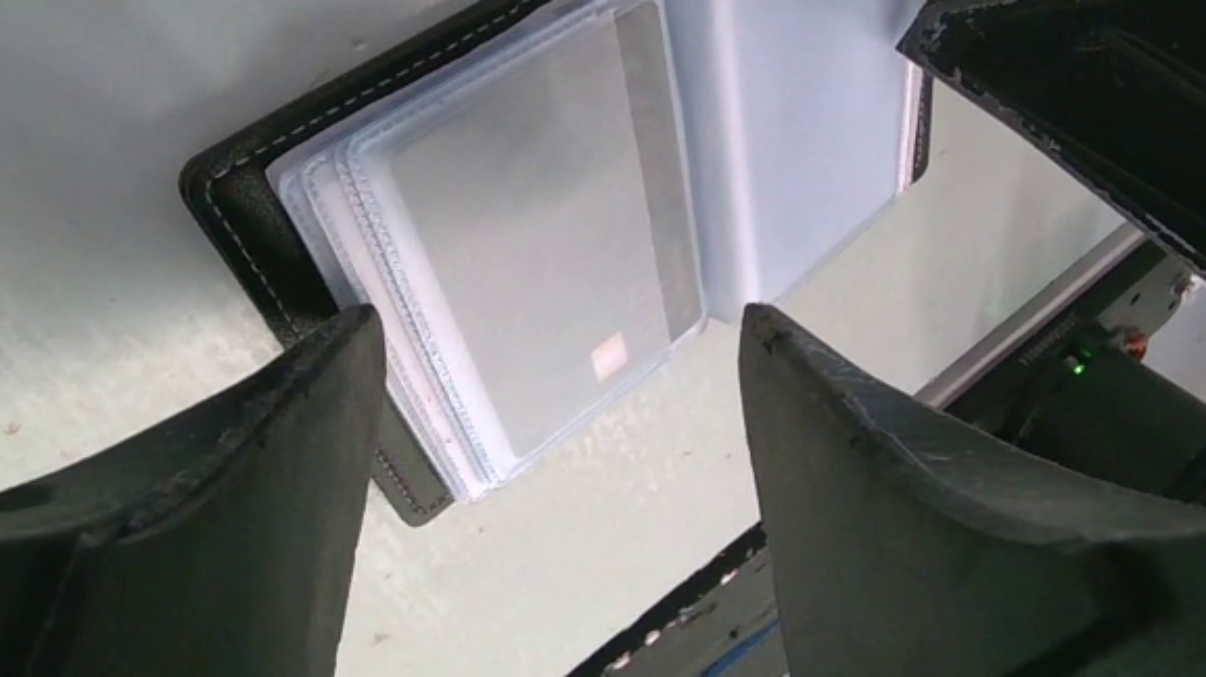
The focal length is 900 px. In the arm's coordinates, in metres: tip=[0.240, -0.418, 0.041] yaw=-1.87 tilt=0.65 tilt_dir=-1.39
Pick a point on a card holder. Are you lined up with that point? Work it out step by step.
Card holder: pixel (241, 212)
Where the gripper would land if lowered vertically: (502, 267)
Offset right in the picture ≈ -0.041 m
Offset up in the picture ≈ 0.025 m
Picture right, in the arm's axes = (cos(yaw), sin(yaw)) = (cos(-1.87), sin(-1.87)) = (-0.295, -0.956)
Picture up, in the arm's axes = (-sin(yaw), cos(yaw)) = (0.956, -0.295)
Move = offset right · picture right + offset up · picture up = -0.041 · (-0.295, -0.956) + 0.025 · (0.956, -0.295) = (0.036, 0.032) m
Target = tip + move = (0.240, -0.418) + (0.036, 0.032) = (0.276, -0.386) m
Length of the move = √(0.036² + 0.032²) = 0.048 m
Lined up (within 0.02 m)? 0.048 ≥ 0.02, so no
